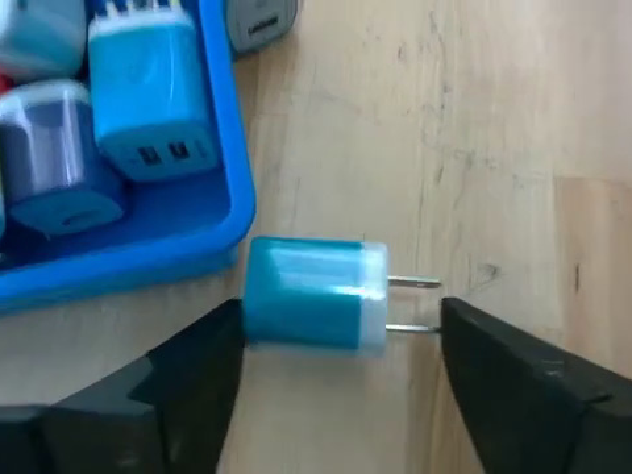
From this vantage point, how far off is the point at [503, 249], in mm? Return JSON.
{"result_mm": 135}
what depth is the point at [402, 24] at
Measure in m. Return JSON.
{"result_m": 0.160}
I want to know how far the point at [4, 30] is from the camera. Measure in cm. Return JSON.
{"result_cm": 10.3}
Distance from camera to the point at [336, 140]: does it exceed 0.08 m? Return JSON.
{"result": true}
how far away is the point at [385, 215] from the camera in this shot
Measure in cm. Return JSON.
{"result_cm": 13.9}
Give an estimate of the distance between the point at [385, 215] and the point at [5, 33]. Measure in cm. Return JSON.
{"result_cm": 11.4}
